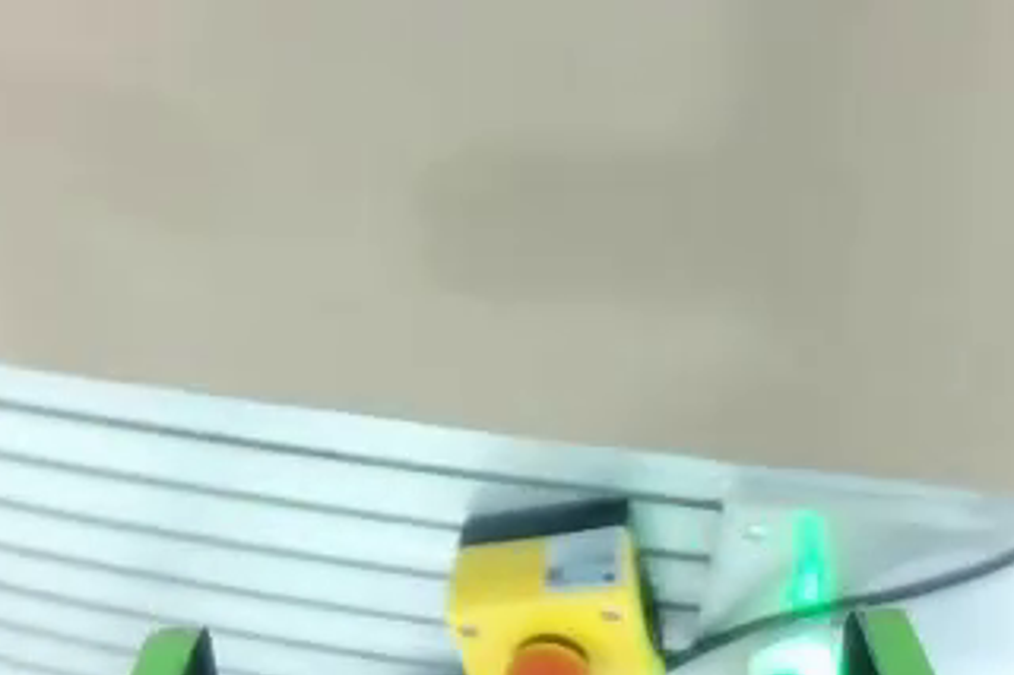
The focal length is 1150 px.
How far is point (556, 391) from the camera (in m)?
0.282
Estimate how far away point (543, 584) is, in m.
0.435
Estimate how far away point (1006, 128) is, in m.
0.233
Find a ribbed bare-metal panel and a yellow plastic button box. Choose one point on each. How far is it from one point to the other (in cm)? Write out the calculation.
Ribbed bare-metal panel: at (68, 467), depth ~ 49.6 cm
Yellow plastic button box: at (556, 597), depth ~ 42.9 cm
Difference across the image ~ 22.2 cm
Depth difference = 49.6 - 42.9 = 6.7 cm
Distance = sqrt(difference across the image**2 + depth difference**2) = sqrt(22.2**2 + 6.7**2) = 23.2 cm
